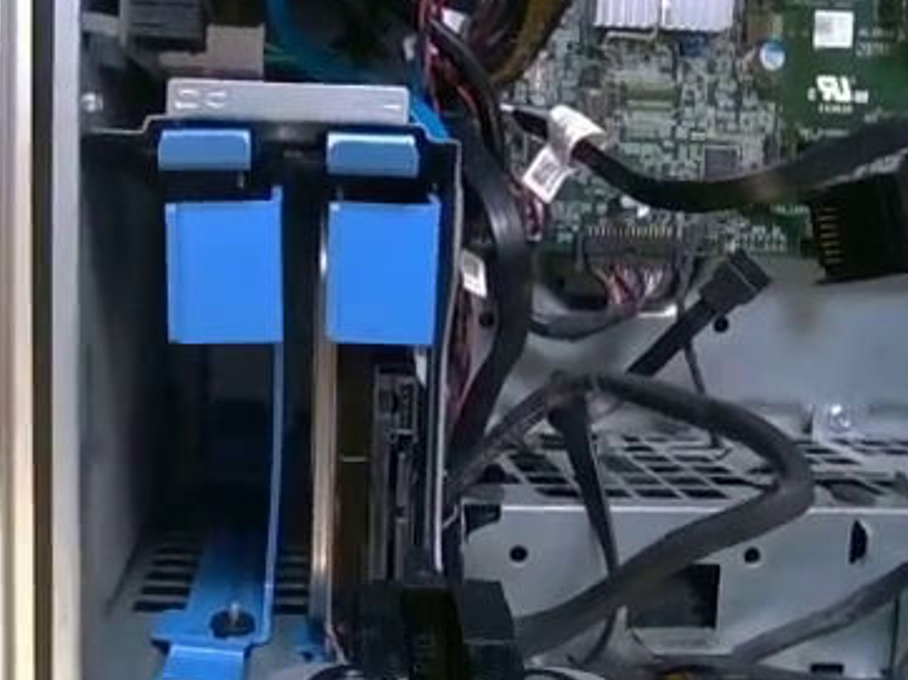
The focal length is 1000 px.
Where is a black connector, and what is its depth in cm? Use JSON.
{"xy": [871, 222], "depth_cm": 13.2}
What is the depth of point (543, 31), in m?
0.252
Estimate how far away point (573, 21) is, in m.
0.313
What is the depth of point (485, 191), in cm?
22.2
